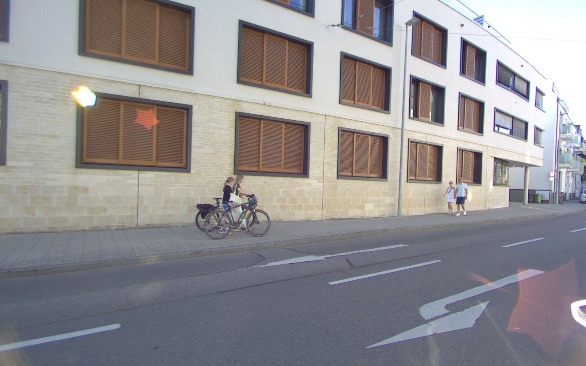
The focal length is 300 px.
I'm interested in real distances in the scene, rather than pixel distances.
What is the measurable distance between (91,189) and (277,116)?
248 inches

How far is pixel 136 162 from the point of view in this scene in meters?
9.05

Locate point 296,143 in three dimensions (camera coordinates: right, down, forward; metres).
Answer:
(0.07, -1.58, 11.77)

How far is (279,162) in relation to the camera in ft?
36.9

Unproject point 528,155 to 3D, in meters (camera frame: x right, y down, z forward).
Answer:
(18.98, -2.36, 24.44)

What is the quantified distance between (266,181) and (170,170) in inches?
128

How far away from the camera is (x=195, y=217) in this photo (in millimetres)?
9755

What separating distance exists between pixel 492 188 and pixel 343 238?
17.1 meters

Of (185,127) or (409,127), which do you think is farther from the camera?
(409,127)

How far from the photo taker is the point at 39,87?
7.94 meters

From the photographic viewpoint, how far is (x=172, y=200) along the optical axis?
941 centimetres

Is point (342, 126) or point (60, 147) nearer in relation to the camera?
point (60, 147)

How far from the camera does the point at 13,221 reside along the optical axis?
774 cm

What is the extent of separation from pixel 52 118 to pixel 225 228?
541cm

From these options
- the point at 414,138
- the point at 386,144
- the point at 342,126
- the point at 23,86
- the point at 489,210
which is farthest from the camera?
the point at 489,210

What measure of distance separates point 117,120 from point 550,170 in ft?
123

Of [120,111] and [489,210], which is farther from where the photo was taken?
[489,210]

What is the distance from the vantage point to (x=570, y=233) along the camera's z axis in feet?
34.6

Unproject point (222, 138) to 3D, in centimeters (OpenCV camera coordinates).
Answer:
(-243, -152, 1005)

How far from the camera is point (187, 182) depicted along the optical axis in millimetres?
9596

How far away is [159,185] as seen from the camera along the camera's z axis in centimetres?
925

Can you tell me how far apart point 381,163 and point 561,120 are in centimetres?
3660

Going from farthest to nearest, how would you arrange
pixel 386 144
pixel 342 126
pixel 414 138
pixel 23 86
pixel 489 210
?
1. pixel 489 210
2. pixel 414 138
3. pixel 386 144
4. pixel 342 126
5. pixel 23 86
